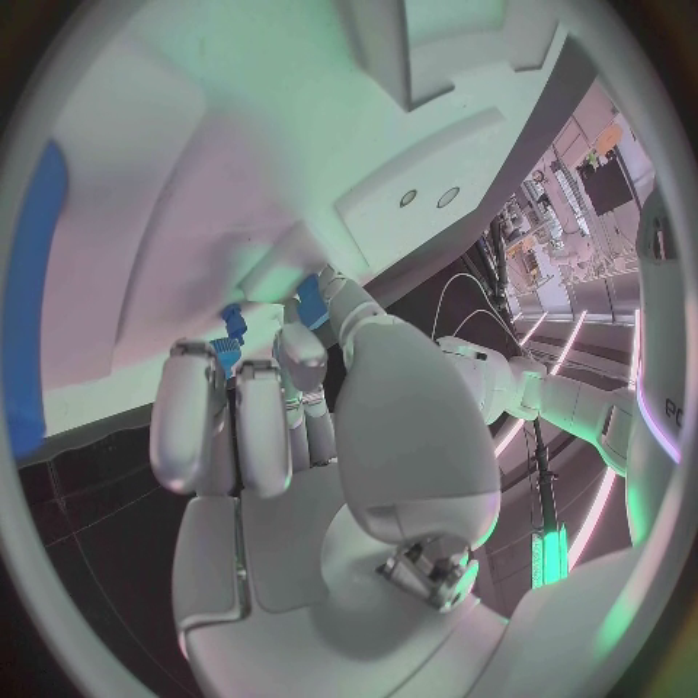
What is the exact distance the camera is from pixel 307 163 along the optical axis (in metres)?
0.06

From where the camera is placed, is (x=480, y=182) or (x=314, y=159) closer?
(x=314, y=159)

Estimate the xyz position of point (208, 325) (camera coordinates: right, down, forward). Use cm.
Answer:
(-9.2, -1.3, 11.6)

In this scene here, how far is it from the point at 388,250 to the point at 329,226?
8.6 cm

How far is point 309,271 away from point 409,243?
0.384ft

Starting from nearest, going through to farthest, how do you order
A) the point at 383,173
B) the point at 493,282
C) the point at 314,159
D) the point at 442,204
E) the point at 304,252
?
1. the point at 314,159
2. the point at 383,173
3. the point at 304,252
4. the point at 442,204
5. the point at 493,282

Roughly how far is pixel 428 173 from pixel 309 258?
0.08 metres

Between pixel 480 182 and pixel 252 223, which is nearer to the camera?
pixel 252 223

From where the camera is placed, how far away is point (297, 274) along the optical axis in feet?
0.39

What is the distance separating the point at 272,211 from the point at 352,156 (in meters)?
0.04

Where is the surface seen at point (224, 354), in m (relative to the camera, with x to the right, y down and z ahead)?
(-0.096, 0.003, 0.143)

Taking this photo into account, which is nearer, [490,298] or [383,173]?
[383,173]

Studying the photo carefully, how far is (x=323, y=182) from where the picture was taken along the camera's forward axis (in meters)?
0.07

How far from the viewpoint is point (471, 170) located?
0.10 metres

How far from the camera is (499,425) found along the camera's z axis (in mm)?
1092

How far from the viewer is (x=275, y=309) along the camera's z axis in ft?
0.54

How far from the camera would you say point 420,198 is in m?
0.11

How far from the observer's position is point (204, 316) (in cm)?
10.5

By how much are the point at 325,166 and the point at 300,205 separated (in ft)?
0.06

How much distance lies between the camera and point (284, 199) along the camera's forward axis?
7.2cm

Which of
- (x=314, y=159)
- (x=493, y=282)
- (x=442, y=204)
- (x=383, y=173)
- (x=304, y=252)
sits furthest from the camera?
(x=493, y=282)

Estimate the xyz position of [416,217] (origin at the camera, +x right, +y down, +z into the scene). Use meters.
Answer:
(0.057, -0.081, 0.132)
